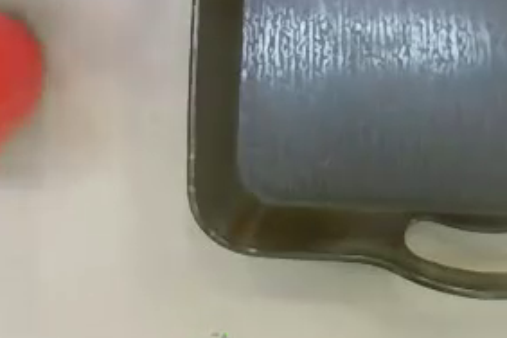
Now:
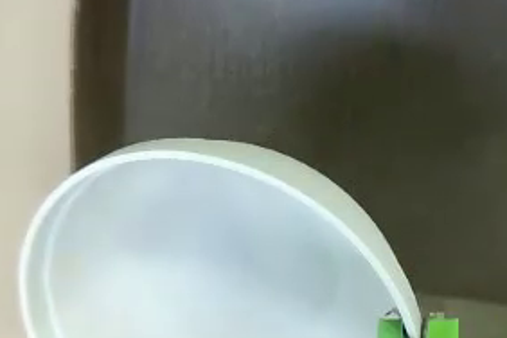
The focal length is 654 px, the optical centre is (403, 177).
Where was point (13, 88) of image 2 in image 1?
[104, 41]
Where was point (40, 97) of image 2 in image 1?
[137, 47]
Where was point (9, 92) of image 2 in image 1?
[99, 45]
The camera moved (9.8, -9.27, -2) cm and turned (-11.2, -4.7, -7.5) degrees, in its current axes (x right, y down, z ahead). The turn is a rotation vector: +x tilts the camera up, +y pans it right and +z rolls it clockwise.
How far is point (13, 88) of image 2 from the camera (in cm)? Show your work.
In image 1: (104, 41)
Lens distortion: too large to triangulate
Depth by eye ≈ 30.2 cm
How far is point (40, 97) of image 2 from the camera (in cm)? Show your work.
In image 1: (137, 47)
Lens distortion: too large to triangulate
Depth by eye ≈ 30.3 cm
